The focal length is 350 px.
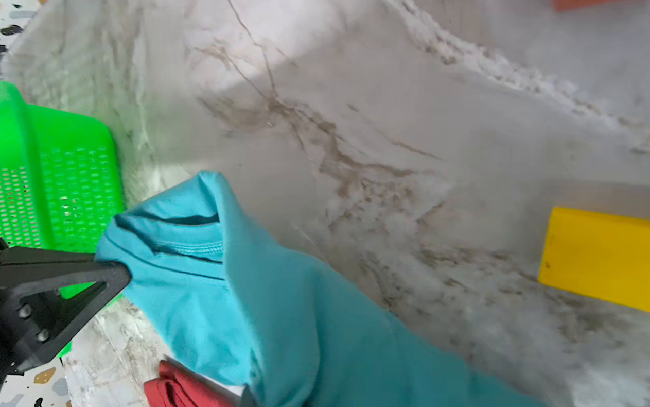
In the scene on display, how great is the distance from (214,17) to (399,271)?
0.216 metres

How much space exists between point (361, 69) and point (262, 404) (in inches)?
6.82

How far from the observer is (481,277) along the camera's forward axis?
19.0 cm

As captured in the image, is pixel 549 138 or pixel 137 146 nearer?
pixel 549 138

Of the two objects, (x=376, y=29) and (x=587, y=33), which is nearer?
(x=587, y=33)

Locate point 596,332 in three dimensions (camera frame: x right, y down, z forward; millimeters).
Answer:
(115, 52, 169)

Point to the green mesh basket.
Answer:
(39, 177)

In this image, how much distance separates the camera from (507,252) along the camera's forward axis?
0.595 ft

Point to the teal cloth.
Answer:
(349, 353)

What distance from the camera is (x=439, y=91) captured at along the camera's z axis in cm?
18.4

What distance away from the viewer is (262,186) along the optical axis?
0.845 feet

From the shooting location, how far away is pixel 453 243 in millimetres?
194

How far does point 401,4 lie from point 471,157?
8.1 centimetres

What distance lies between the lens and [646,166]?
0.152m

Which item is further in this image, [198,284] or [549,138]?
[198,284]

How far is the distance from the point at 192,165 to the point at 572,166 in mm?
262

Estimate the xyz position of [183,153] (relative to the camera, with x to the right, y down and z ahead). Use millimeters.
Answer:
(-131, -43, 303)

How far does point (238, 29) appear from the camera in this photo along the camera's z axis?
0.245 m

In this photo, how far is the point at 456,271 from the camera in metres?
0.195
